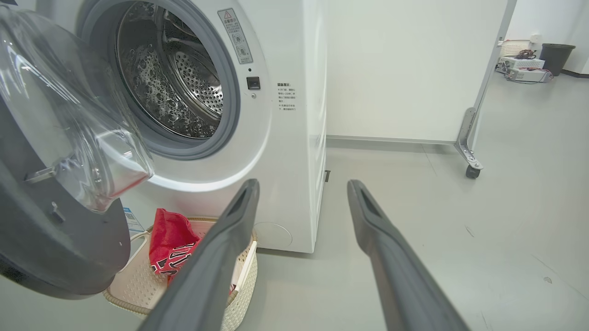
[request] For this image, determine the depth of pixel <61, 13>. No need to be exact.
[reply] I'd estimate 37 centimetres.
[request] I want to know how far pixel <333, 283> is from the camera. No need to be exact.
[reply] Estimated at 55 centimetres.
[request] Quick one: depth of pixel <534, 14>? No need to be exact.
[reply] That's 211 centimetres.
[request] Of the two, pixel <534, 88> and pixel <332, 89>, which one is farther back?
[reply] pixel <534, 88>
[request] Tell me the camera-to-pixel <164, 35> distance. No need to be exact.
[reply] It's about 69 centimetres away.
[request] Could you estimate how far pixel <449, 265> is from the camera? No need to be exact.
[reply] Roughly 58 centimetres from the viewpoint.
